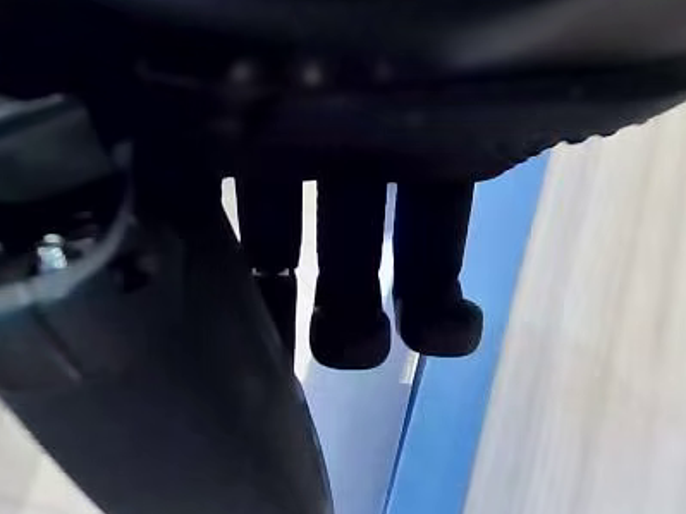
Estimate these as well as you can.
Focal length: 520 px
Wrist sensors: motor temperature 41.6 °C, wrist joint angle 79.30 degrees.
How far is the point at (606,279) from where the picture was taken, in mm? Answer: 214
Range to the spot at (442,482), in mm? Answer: 229
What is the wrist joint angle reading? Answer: 79.30 degrees
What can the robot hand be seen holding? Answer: Nothing that can be seen.
What's farther from the viewpoint: the point at (614,348) or the point at (540,52)? Answer: point at (614,348)
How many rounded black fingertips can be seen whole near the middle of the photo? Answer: There are two rounded black fingertips.
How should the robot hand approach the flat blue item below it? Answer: Slowly, without pressing down hard.
